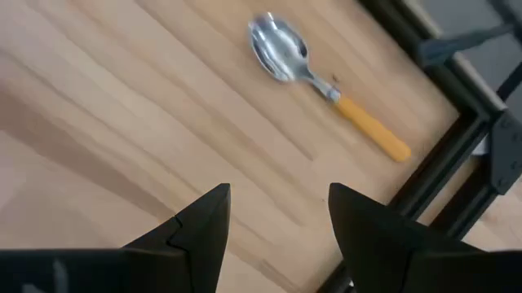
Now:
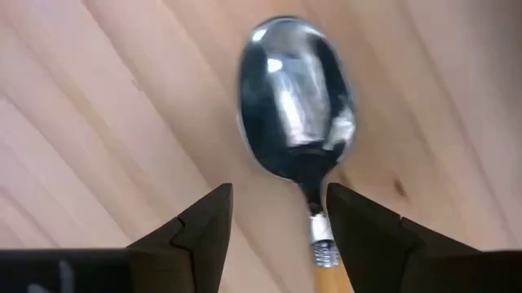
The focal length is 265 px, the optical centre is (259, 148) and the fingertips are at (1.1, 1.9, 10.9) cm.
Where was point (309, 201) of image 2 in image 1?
[309, 81]
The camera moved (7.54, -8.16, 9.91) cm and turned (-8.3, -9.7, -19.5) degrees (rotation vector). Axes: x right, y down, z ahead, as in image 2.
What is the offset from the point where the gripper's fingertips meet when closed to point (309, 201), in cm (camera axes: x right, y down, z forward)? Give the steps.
Match in image 1: (309, 81)
Lens distortion: small
Corrected for the turn = (309, 81) rotated by (8.3, 9.7, 19.5) degrees = (389, 65)
Parallax in y = 65 − 201 = -136 px
Pixels from centre = 65 − 148 = -83 px
Depth = (focal length × move down − pixels from centre × move ahead) / parallax = (265 × (-8.16) − (-83) × 9.91) / (-136) = (-2162.4 − (-822.53)) / (-136) = -1339.87 / (-136) = 9.9 cm
Right of the camera = (x − centre x) × depth / focal length = (309 − 259) × 9.9 / 265 = 1.9 cm
Down from the camera = (y − centre y) × depth / focal length = (201 − 148) × 9.9 / 265 = 2.0 cm
Offset = (right, down, depth) − fingertips = (1.9, 2.0, 9.9) − (1.1, 1.9, 10.9) = (0.8, 0.1, -1.0) cm
Between the fingers? yes
